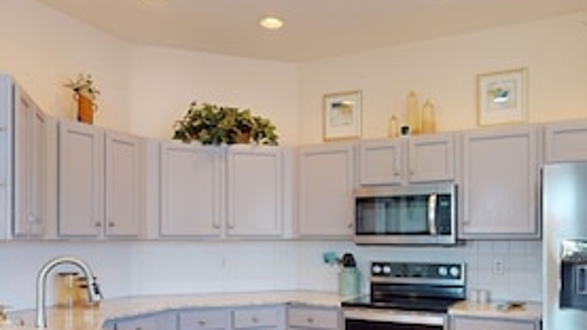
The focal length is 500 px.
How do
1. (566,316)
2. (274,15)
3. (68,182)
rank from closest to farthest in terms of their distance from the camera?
(566,316) < (68,182) < (274,15)

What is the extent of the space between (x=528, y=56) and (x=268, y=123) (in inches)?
83.3

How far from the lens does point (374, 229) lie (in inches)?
150

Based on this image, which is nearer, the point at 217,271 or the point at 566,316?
the point at 566,316

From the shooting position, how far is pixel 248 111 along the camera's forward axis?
4638 millimetres

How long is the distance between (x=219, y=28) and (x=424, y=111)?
1731 millimetres

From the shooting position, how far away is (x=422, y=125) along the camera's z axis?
4.04m

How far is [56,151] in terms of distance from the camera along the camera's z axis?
3226 mm

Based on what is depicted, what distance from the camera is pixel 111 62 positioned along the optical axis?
14.0 feet

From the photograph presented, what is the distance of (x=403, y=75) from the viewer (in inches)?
171

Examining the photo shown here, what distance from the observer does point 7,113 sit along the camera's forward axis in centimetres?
267

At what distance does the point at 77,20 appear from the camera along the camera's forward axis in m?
4.01

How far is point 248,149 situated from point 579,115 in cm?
252

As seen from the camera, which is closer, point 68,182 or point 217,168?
point 68,182

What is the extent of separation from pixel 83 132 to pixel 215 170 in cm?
106

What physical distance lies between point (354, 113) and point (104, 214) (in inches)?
87.4

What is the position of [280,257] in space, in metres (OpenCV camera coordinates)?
(-0.10, 0.86, 4.52)

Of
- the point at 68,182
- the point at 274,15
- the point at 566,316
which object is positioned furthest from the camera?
the point at 274,15

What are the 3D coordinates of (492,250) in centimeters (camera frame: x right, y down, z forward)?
(151, 66, 366)

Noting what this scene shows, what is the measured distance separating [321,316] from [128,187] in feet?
5.63

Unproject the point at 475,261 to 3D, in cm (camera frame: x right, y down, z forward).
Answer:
(141, 75, 372)

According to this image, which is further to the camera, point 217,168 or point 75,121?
point 217,168

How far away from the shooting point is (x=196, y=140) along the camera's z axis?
4.21 m
